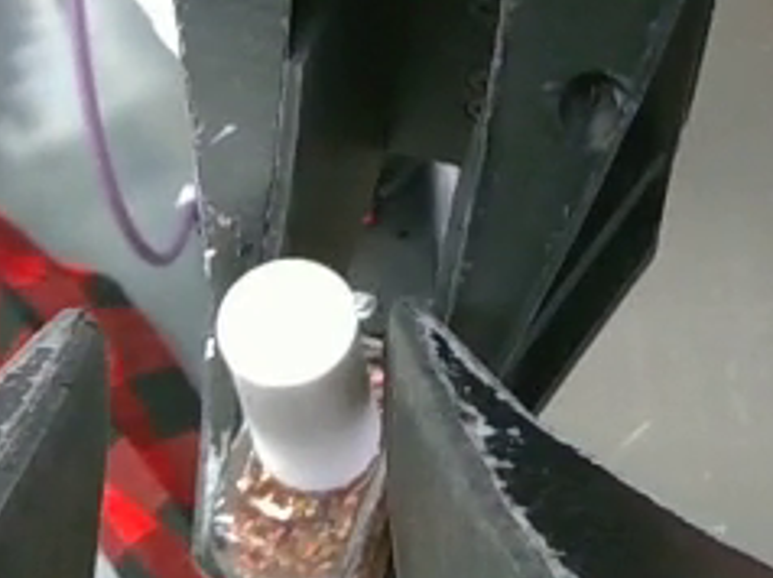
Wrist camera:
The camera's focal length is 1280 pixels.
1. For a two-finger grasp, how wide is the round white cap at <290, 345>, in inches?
0.5
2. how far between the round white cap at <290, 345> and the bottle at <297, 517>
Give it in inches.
1.4
